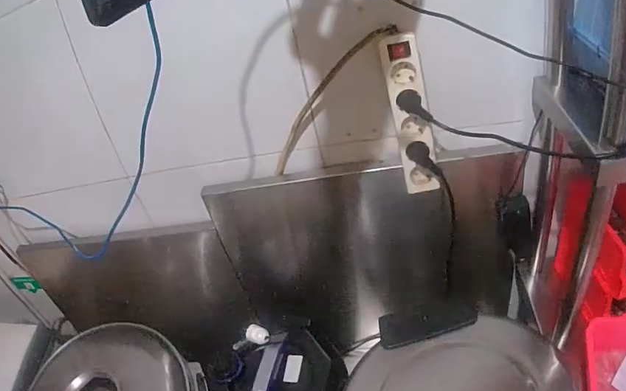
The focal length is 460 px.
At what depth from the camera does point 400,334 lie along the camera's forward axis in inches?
29.06

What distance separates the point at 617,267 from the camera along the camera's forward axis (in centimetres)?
61.9

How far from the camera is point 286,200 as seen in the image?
1124 mm

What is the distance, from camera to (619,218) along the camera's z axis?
790mm

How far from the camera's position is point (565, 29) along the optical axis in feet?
1.875

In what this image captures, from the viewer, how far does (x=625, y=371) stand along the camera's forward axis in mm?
637

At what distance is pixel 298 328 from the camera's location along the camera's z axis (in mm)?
931

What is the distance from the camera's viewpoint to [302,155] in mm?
820
